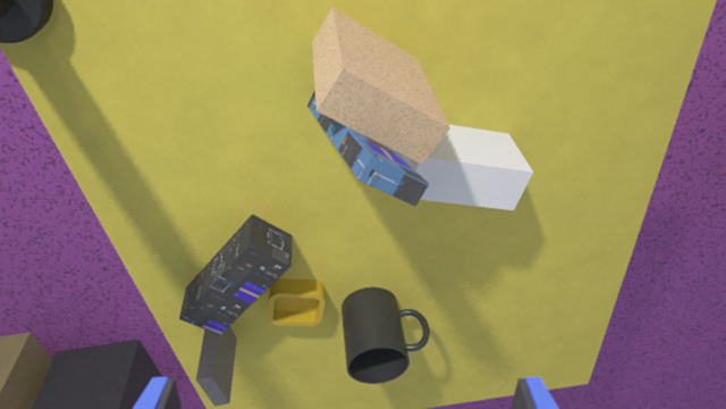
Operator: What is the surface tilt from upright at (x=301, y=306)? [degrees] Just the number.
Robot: 88
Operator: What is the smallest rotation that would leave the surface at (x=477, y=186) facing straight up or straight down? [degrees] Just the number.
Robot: 0
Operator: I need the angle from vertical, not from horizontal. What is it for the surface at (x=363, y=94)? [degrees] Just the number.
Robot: 90
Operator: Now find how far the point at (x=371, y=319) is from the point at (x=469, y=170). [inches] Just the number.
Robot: 11
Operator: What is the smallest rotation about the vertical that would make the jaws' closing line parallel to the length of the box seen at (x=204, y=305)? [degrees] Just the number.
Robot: 50
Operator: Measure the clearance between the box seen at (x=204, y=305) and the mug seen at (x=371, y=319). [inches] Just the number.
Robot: 5
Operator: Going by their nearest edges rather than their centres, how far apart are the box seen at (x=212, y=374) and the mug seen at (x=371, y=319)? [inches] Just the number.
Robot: 7
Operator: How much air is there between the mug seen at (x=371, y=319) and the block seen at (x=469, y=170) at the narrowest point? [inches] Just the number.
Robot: 9
